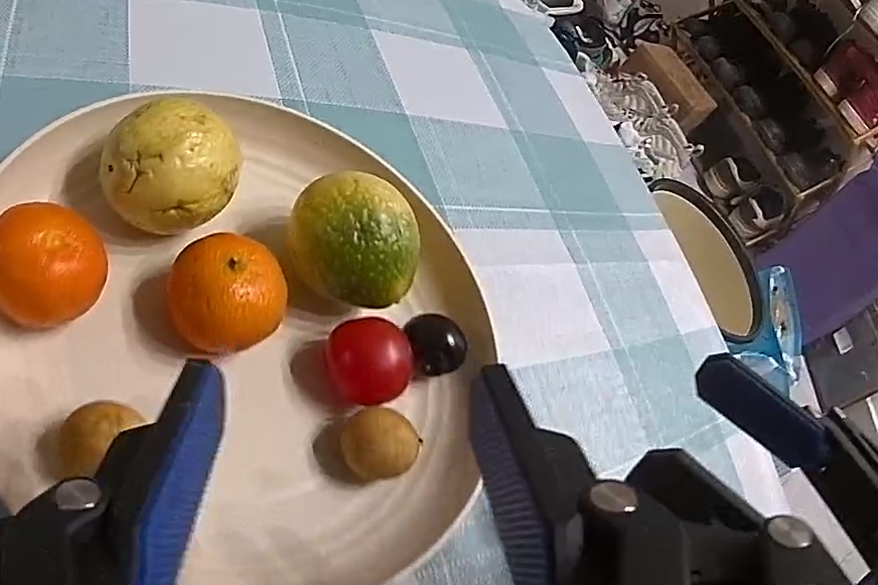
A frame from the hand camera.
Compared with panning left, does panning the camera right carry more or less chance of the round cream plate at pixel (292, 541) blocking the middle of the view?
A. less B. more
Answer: A.
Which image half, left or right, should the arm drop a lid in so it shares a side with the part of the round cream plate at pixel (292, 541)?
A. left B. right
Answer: A.
